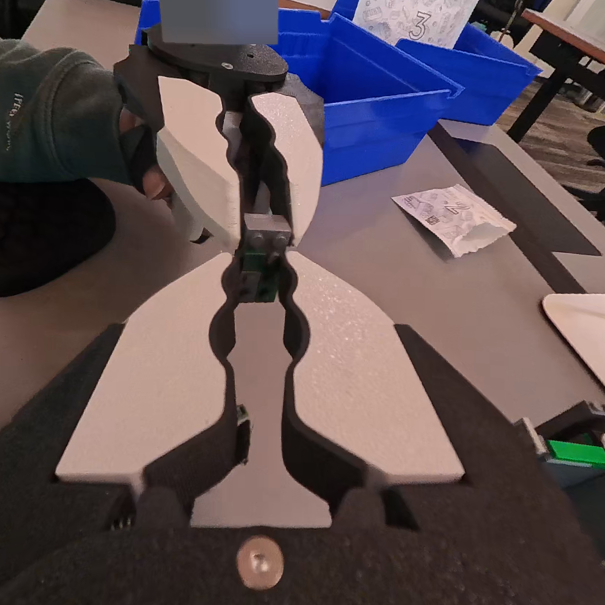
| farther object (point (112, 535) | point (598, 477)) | point (598, 477) |
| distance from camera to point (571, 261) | 0.49 meters |
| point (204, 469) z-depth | 0.07 meters |
